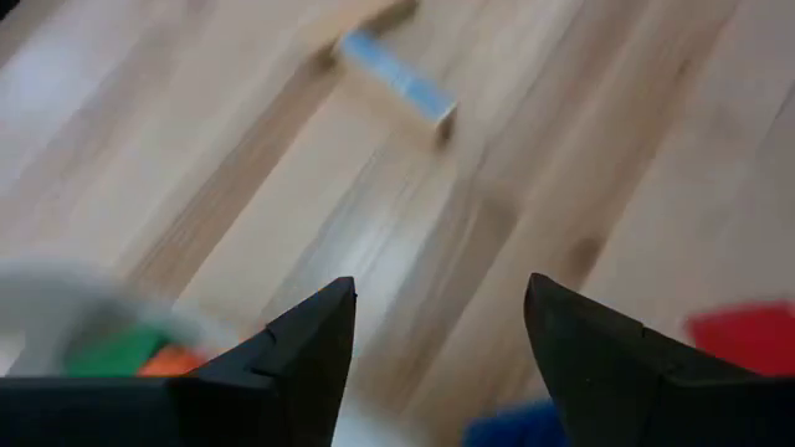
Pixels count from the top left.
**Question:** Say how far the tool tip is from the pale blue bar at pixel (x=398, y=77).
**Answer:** Roughly 139 mm.

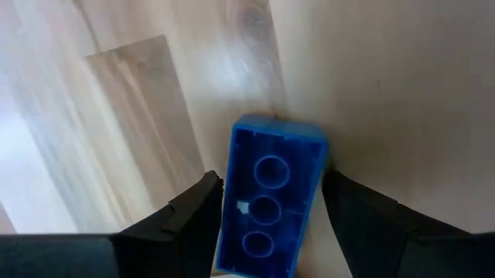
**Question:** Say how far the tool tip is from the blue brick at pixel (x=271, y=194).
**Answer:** Roughly 16 mm.

